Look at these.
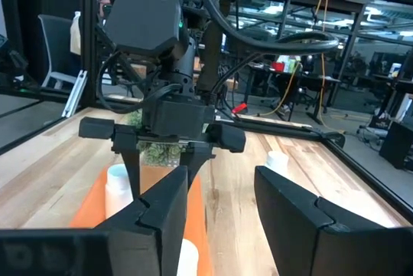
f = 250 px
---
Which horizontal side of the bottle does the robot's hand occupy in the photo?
left
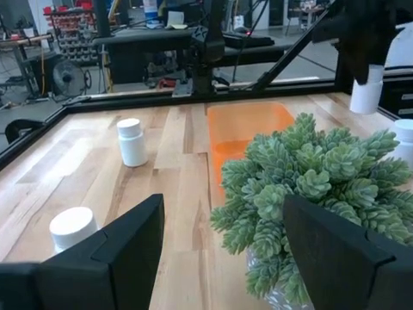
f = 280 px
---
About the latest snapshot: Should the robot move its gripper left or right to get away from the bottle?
right
